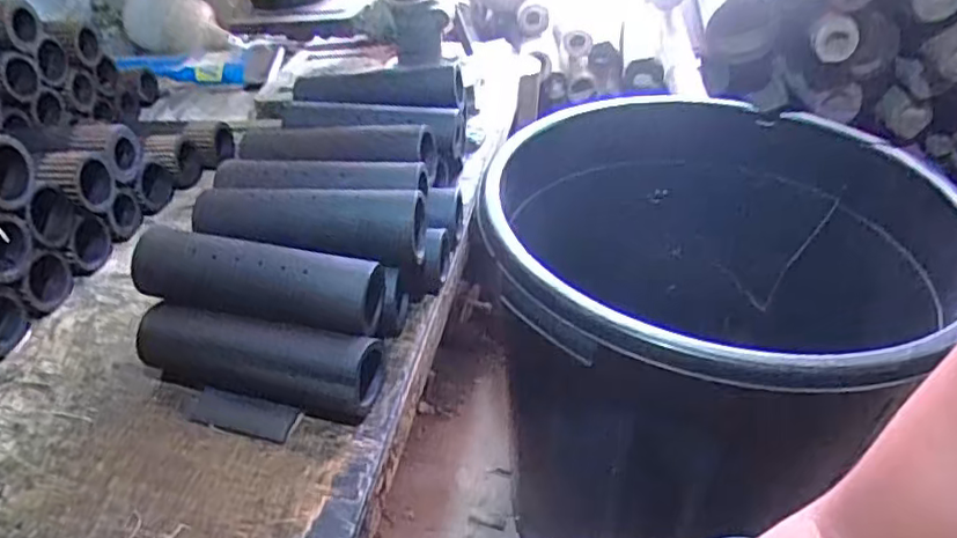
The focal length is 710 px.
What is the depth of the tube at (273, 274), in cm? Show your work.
Opposite edges: (131, 258), (382, 301)
Actual span: about 18.8 cm
Apparent span = sqrt((382 - 131)^2 + (301 - 258)^2) = 255 px
Depth = focal length * actual span / apparent span = 710 * 18.8 / 255 = 52.3 cm
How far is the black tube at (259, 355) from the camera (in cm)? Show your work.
Opposite edges: (135, 343), (380, 383)
Actual span: about 18.2 cm
Apparent span = sqrt((380 - 135)^2 + (383 - 343)^2) = 248 px
Depth = focal length * actual span / apparent span = 710 * 18.2 / 248 = 52.1 cm
